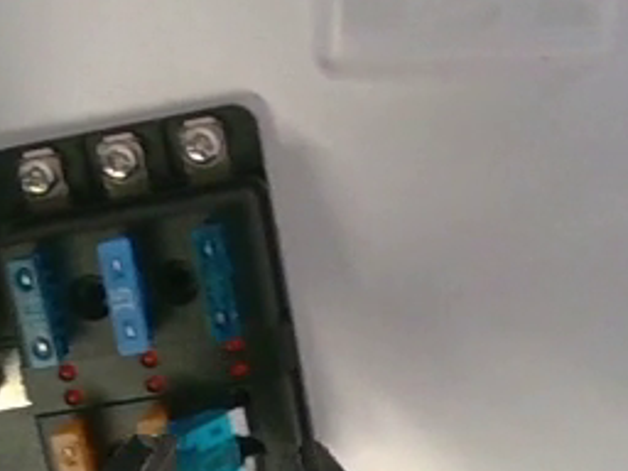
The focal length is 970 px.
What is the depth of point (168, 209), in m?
0.164
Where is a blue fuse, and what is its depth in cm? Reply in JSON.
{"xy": [118, 261], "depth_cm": 15.8}
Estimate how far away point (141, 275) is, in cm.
16.2
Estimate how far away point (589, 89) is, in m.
0.172
